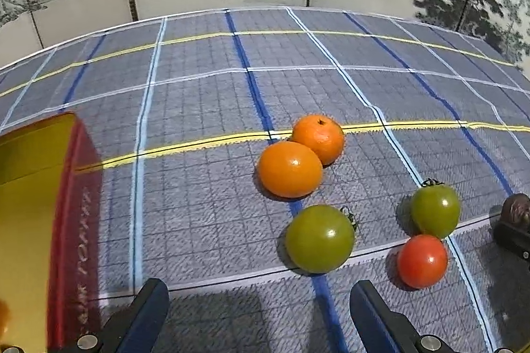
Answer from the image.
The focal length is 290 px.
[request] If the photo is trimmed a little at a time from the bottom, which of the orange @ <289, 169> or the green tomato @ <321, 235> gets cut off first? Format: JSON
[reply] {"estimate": "the green tomato"}
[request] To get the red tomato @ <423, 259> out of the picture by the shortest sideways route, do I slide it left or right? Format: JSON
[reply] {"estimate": "right"}
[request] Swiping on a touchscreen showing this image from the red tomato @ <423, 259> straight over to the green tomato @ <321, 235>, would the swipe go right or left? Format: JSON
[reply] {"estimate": "left"}
